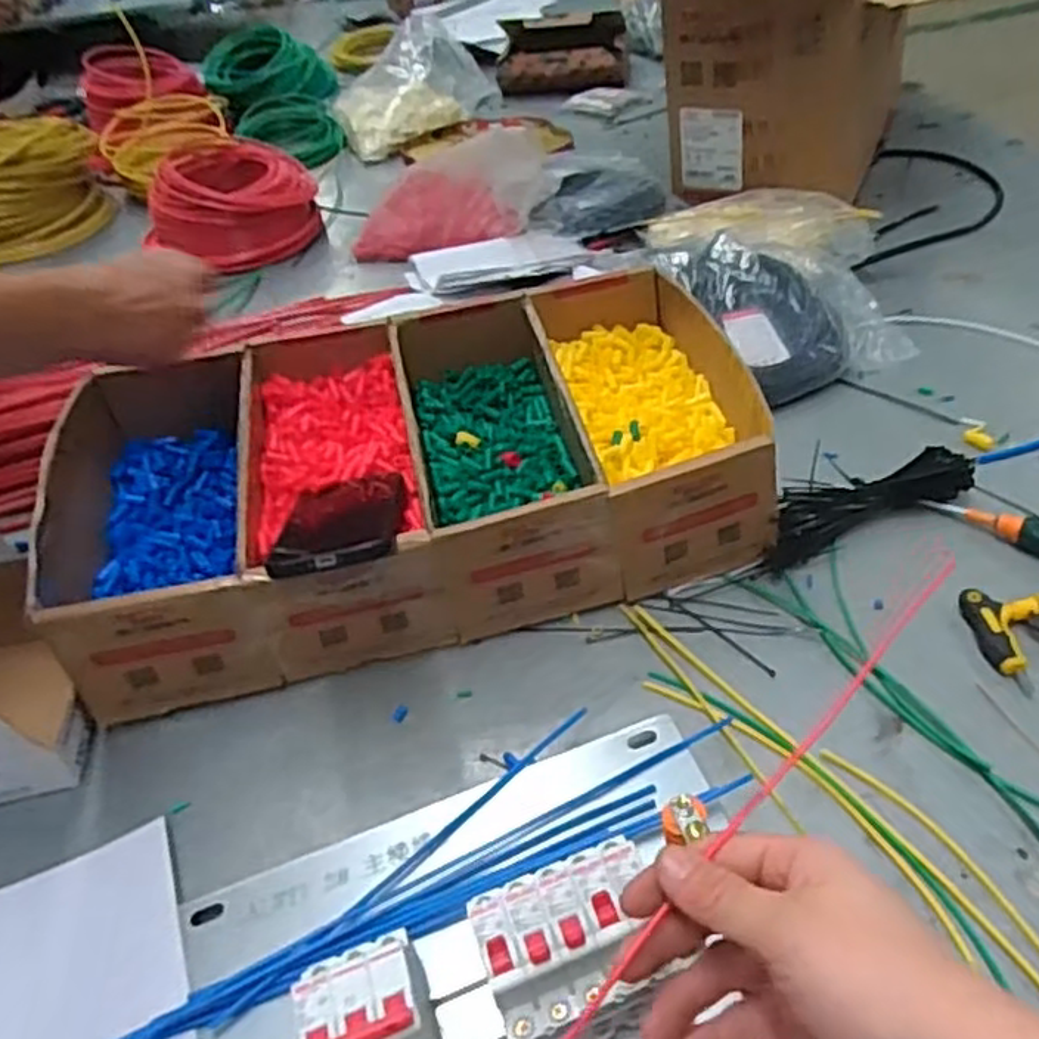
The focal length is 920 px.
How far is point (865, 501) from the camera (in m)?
0.723
